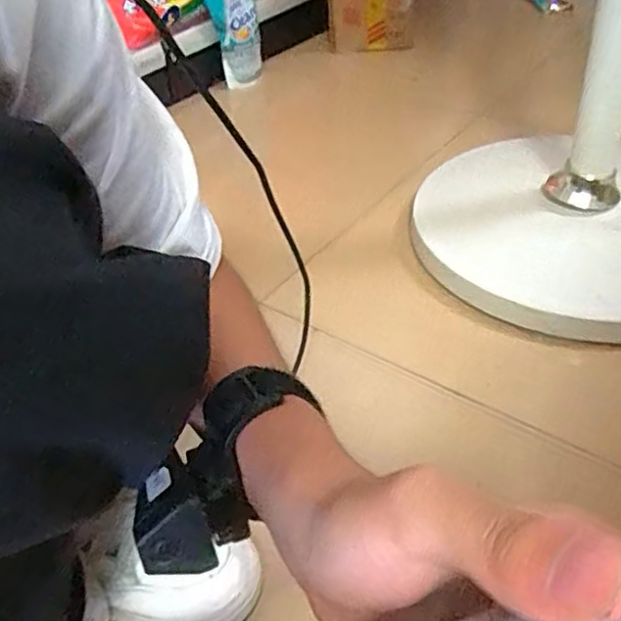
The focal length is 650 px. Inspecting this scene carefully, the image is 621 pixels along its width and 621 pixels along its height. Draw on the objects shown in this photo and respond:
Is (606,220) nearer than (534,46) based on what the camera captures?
Yes

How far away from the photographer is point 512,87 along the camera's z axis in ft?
5.57

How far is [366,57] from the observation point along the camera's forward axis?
4.879ft

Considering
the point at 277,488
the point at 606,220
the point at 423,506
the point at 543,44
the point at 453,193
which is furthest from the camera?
the point at 543,44

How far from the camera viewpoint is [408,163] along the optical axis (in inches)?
49.12

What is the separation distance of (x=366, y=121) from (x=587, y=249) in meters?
0.70

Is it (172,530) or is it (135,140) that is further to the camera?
(135,140)

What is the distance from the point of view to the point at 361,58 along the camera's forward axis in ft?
4.86

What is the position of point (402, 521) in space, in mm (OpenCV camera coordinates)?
(23, 54, 168)

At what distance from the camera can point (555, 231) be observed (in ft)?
2.63

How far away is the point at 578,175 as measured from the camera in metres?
0.79

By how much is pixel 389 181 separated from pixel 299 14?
62.0cm

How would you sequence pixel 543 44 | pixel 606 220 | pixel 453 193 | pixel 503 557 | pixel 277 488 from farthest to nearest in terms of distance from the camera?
pixel 543 44, pixel 453 193, pixel 606 220, pixel 277 488, pixel 503 557

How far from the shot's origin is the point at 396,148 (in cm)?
130.4

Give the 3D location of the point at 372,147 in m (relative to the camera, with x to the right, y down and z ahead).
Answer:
(0.126, -0.330, 1.305)

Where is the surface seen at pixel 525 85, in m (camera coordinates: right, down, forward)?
(0.559, -0.584, 1.678)

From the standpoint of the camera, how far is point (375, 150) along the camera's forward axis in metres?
1.29

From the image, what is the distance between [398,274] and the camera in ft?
2.77

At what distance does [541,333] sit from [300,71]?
3.101 ft

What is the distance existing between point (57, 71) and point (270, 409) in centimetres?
15.4

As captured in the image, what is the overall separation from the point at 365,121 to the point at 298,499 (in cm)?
123.2

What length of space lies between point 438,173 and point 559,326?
0.32 meters
